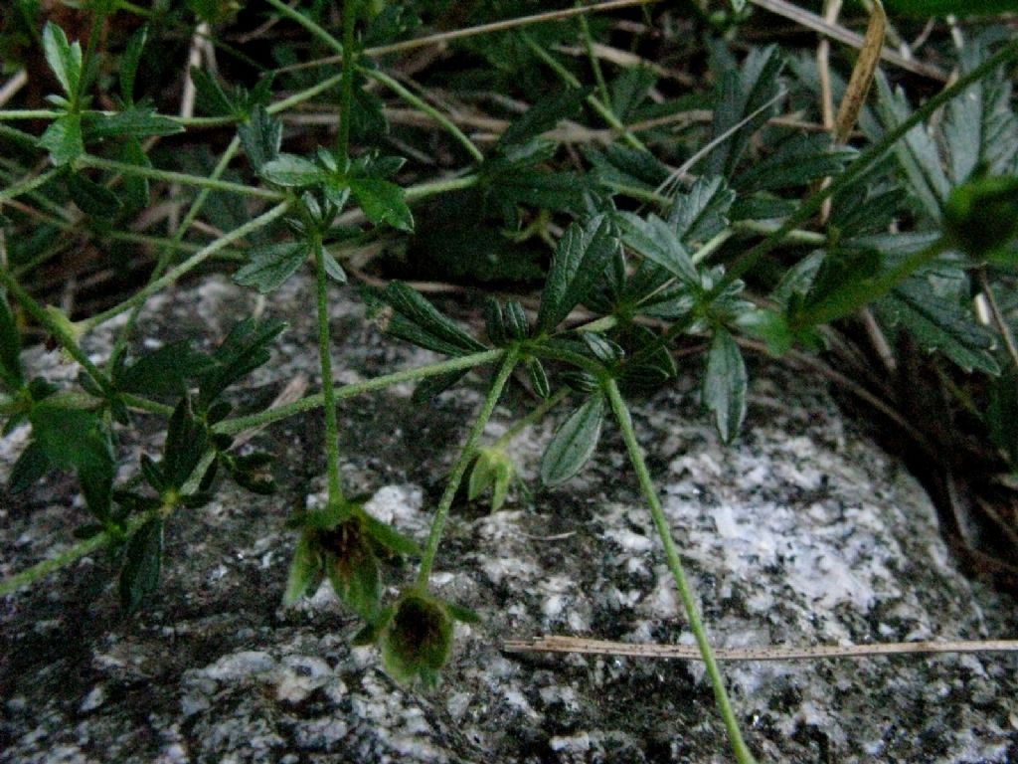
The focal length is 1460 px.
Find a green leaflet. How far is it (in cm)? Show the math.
Location: (726, 385)
Edge pixels: (722, 328), (729, 442)
Apparent size = √((729 - 722)² + (442 - 328)²) = 114 px
Actual size ≈ 1.1 cm
Depth = focal length · actual size / apparent size = 1460 · 1.1 / 114 = 14.1 cm
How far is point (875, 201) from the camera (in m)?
0.167
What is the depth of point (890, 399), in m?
0.185
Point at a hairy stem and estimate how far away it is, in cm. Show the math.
Location: (328, 382)
Edge pixels: (318, 236), (336, 508)
Apparent size = √((336 - 318)² + (508 - 236)²) = 273 px
Actual size ≈ 2.6 cm
Depth = focal length · actual size / apparent size = 1460 · 2.6 / 273 = 13.9 cm
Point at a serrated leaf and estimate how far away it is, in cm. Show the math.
Location: (915, 151)
Edge pixels: (879, 73), (938, 217)
Apparent size = √((938 - 879)² + (217 - 73)²) = 156 px
Actual size ≈ 1.9 cm
Depth = focal length · actual size / apparent size = 1460 · 1.9 / 156 = 17.8 cm
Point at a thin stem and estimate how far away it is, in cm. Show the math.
Location: (356, 391)
Edge pixels: (212, 430), (501, 350)
Apparent size = √((501 - 212)² + (430 - 350)²) = 300 px
Actual size ≈ 3.0 cm
Depth = focal length · actual size / apparent size = 1460 · 3.0 / 300 = 14.6 cm
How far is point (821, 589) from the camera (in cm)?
15.5
